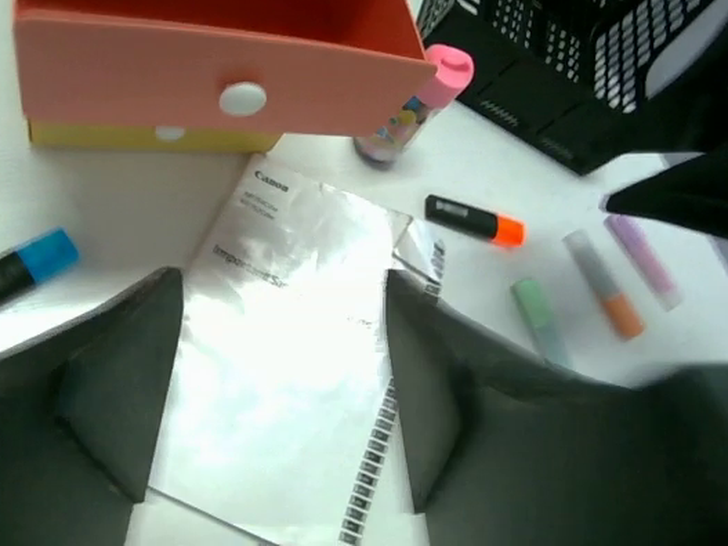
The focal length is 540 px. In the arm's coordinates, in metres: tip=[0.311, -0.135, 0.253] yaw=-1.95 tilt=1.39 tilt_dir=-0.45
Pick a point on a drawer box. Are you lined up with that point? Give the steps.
Drawer box: at (214, 6)
Going straight down, the gripper lands at: (144, 409)
Offset right in the picture ≈ -0.013 m (measured parallel to the ground, though from here the point appears right of the landing spot)
Offset up in the picture ≈ 0.196 m
Picture right, in the arm's axes = (cos(yaw), sin(yaw)) = (cos(-1.95), sin(-1.95)) = (-0.370, -0.929)
Picture up, in the arm's axes = (-sin(yaw), cos(yaw)) = (0.929, -0.370)
Move = offset right · picture right + offset up · picture up = -0.013 · (-0.370, -0.929) + 0.196 · (0.929, -0.370) = (0.187, -0.060) m
Goal = tip + move = (0.311, -0.135) + (0.187, -0.060) = (0.498, -0.195) m
Distance to move = √(0.187² + (-0.060)²) = 0.196 m
Lined up (within 0.02 m)? 0.196 ≥ 0.02, so no
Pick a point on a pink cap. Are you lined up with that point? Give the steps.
Pink cap: at (453, 62)
Going straight down, the gripper lands at: (144, 409)
Offset right in the picture ≈ 0.176 m
Offset up in the picture ≈ 0.247 m
Picture right, in the arm's axes = (cos(yaw), sin(yaw)) = (cos(-1.95), sin(-1.95)) = (-0.370, -0.929)
Picture up, in the arm's axes = (-sin(yaw), cos(yaw)) = (0.929, -0.370)
Move = offset right · picture right + offset up · picture up = 0.176 · (-0.370, -0.929) + 0.247 · (0.929, -0.370) = (0.164, -0.255) m
Goal = tip + move = (0.311, -0.135) + (0.164, -0.255) = (0.475, -0.390) m
Distance to move = √(0.164² + (-0.255)²) = 0.303 m
Lined up (within 0.02 m)? 0.303 ≥ 0.02, so no
